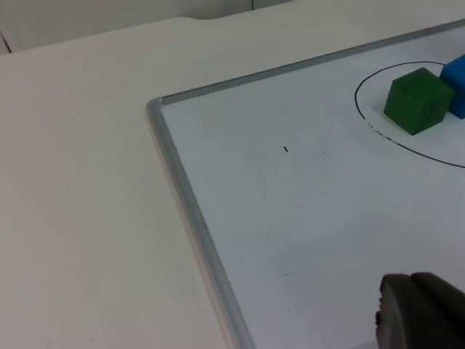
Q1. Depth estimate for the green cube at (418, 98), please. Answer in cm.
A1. roughly 49.9 cm

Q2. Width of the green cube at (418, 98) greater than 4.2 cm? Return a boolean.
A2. true

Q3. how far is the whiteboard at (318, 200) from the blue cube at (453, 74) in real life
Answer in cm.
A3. roughly 22.5 cm

